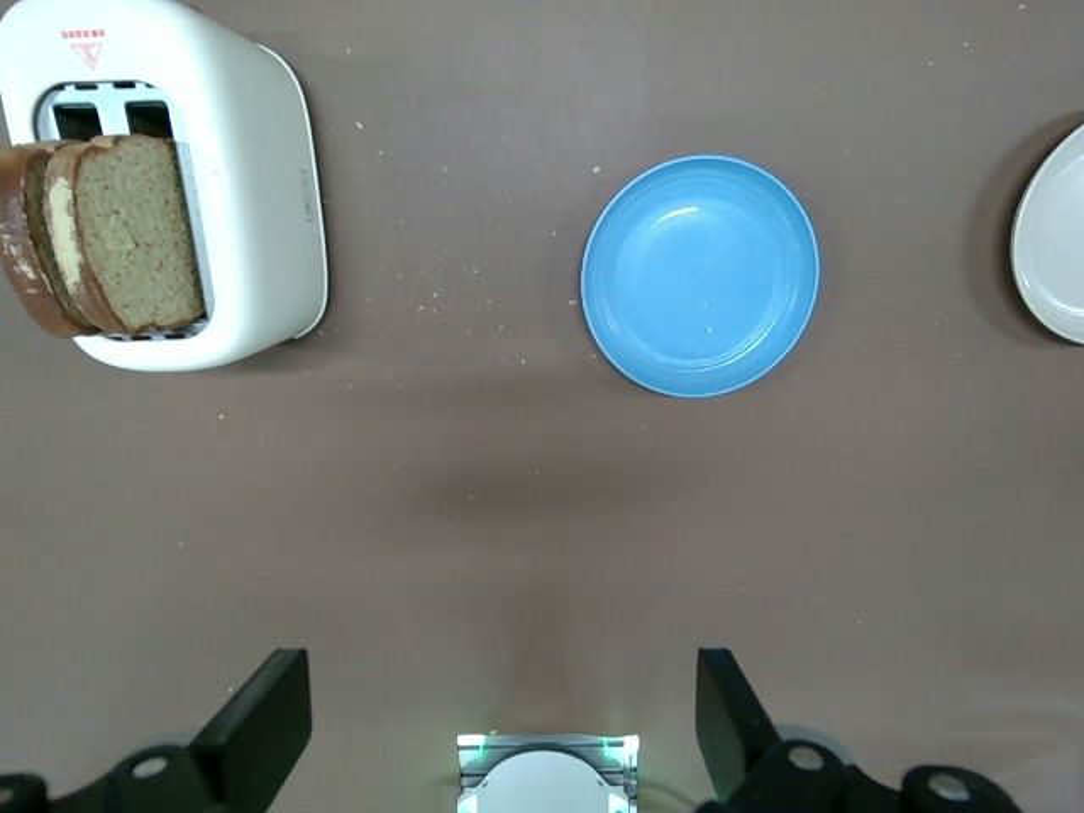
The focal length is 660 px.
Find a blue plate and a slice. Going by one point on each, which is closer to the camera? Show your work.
Blue plate: pixel (702, 266), depth ~ 55.9 cm
Slice: pixel (114, 190), depth ~ 35.1 cm
Comparison: 35.1 < 55.9
Closer: slice
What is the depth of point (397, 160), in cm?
53.9
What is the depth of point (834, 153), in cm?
53.9
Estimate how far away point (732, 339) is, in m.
0.575
